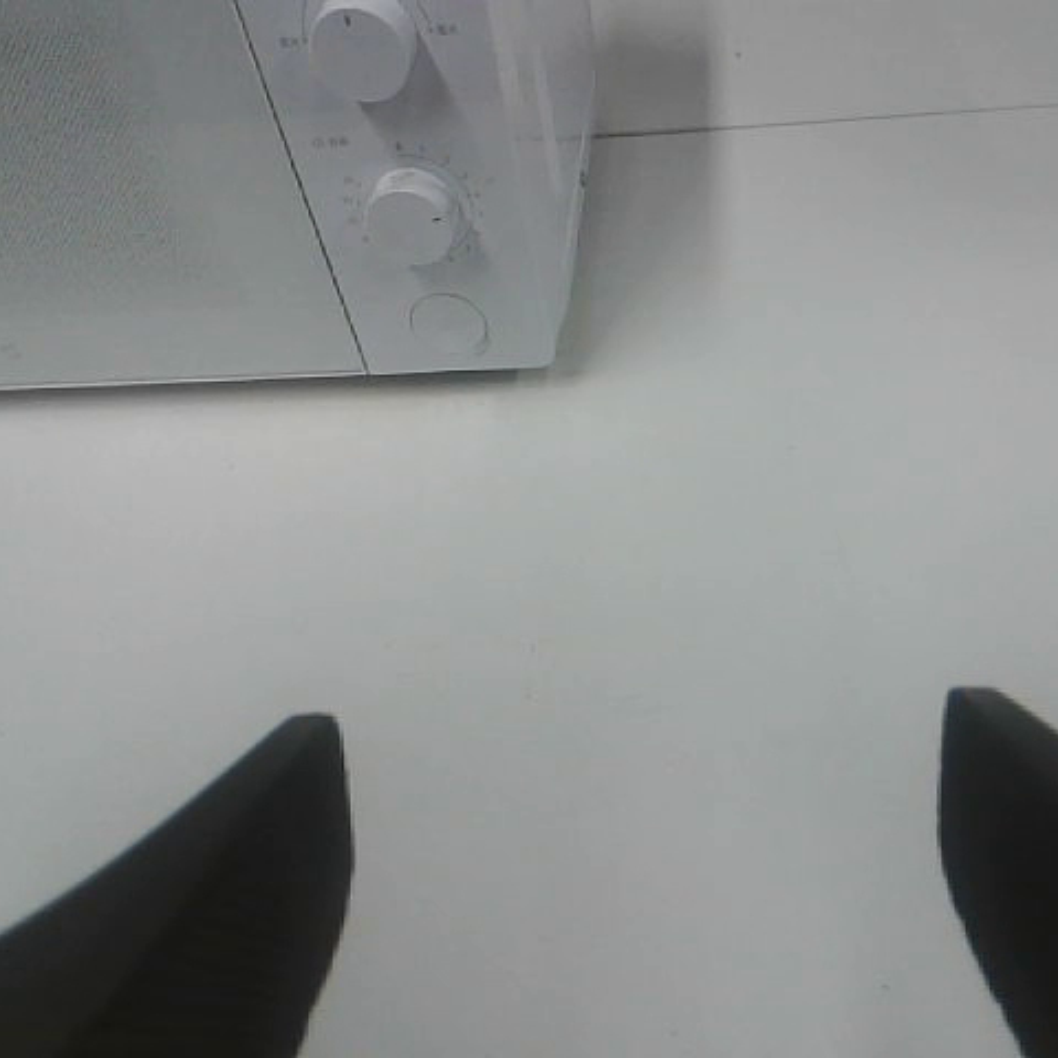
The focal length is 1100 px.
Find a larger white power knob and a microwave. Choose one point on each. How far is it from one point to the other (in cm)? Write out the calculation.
Larger white power knob: at (364, 42), depth ≈ 40.1 cm
Microwave: at (177, 188), depth ≈ 46.7 cm
Gap in the image plane ≈ 10.0 cm
Depth gap = 46.7 − 40.1 = 6.6 cm
Straight-line distance = √(gap in the image plane² + depth gap²) = √(10.0² + 6.6²) = 12.0 cm
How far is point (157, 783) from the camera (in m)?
0.412
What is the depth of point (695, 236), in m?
0.623
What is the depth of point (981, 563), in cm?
45.0
